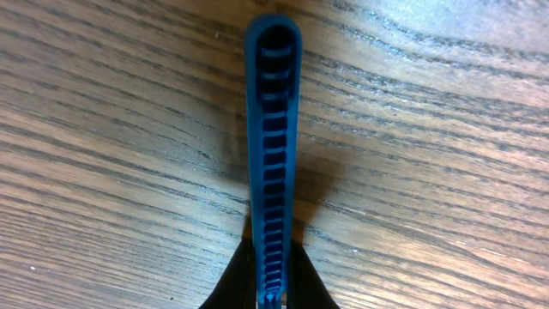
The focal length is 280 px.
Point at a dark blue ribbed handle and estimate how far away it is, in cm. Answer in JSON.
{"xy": [273, 35], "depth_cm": 5.9}
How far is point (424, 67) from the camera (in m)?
0.063
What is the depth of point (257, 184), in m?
0.075
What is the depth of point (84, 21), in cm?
6.2
